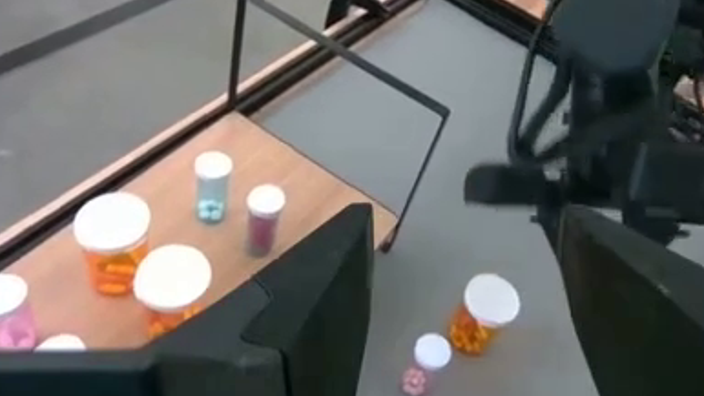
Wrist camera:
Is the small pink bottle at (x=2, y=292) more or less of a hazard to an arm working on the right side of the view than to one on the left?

less

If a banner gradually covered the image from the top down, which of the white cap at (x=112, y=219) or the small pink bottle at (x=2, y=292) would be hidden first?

the white cap

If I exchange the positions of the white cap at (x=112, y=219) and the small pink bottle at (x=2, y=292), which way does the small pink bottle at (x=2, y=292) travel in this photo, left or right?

right

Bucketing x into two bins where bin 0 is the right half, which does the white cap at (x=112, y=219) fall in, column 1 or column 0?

column 1

